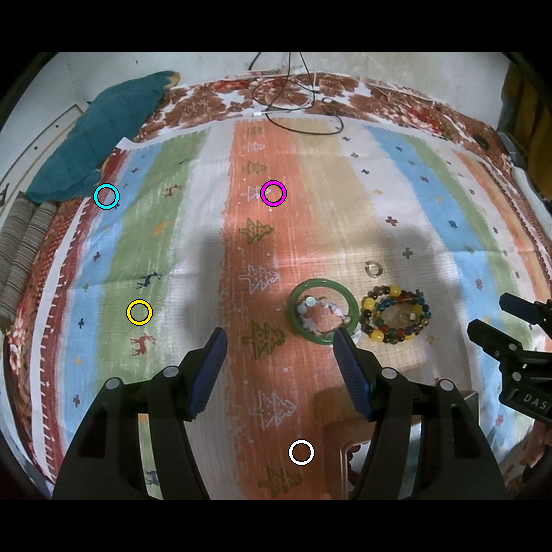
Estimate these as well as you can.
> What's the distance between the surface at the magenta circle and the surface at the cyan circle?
Just about 14.2 in.
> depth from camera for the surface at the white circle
It's roughly 5.9 in from the lens.
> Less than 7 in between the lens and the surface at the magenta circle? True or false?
false
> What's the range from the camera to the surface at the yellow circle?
The surface at the yellow circle sits about 8.3 in away.
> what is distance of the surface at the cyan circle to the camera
The surface at the cyan circle sits about 12.2 in away.
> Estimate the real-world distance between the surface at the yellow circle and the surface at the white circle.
It's about 9.1 in.
